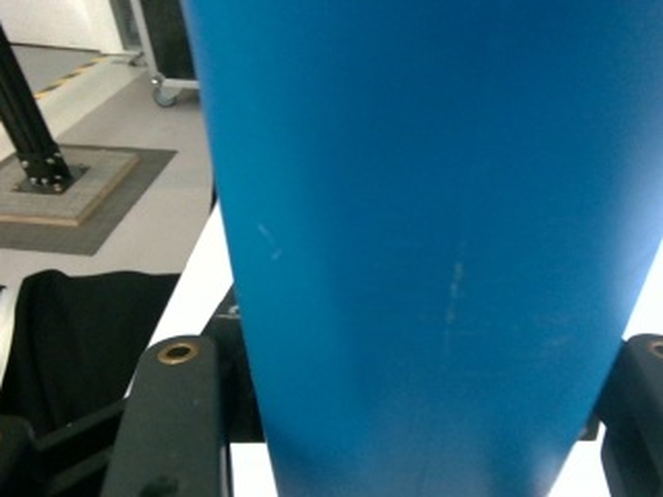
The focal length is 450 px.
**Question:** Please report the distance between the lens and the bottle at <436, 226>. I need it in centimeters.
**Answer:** 4.4 centimeters

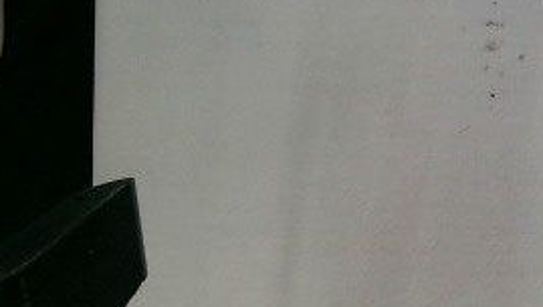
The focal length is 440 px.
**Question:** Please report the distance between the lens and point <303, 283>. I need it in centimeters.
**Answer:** 21.2 centimeters

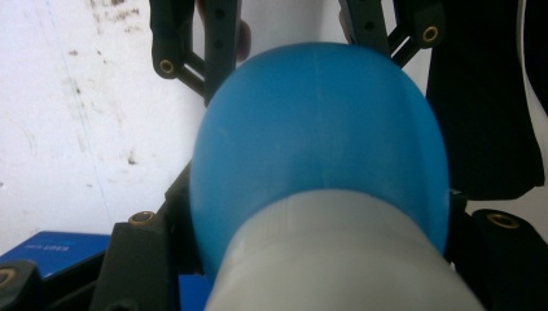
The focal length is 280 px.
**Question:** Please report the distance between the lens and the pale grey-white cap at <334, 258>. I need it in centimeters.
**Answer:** 5.3 centimeters

